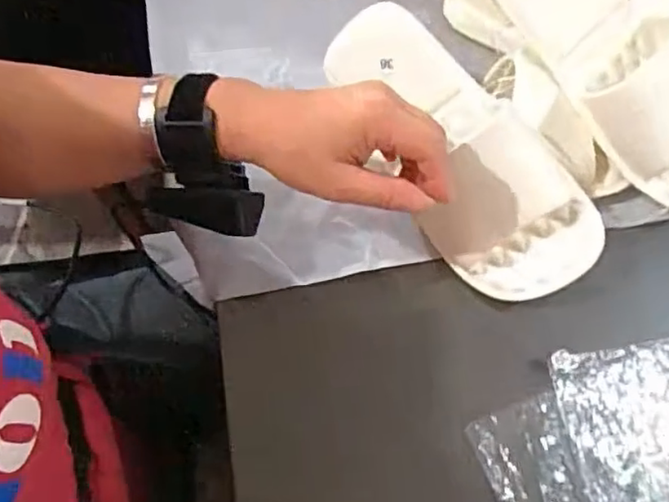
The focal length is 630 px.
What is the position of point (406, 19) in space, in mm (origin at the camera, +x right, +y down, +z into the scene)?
(51, -163, 444)

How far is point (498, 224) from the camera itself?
417mm

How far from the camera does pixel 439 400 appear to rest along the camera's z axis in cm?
44.7

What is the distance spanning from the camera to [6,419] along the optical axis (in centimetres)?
23.2

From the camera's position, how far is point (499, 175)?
0.410m

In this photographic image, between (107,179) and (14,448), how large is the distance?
206 mm

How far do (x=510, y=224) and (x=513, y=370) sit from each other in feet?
0.336

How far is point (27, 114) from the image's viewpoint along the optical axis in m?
0.365

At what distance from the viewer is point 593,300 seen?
0.457 meters

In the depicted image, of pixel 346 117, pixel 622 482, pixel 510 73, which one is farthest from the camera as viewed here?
pixel 510 73

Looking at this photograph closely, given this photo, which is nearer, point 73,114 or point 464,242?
point 73,114

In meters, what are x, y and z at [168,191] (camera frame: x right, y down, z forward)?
(-0.107, -0.038, 0.399)

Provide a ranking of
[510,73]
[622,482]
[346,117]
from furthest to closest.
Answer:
1. [510,73]
2. [622,482]
3. [346,117]

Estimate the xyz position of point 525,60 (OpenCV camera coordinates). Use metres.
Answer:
(0.140, -0.140, 0.468)

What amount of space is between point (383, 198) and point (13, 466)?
229 millimetres

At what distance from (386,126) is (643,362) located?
247 mm

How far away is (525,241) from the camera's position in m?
0.437

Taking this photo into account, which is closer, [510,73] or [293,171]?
[293,171]

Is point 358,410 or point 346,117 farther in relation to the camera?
point 358,410

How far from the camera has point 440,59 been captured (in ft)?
1.463

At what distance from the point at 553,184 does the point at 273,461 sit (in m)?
0.285

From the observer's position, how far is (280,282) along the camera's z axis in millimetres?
441

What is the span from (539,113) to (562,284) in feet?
0.417
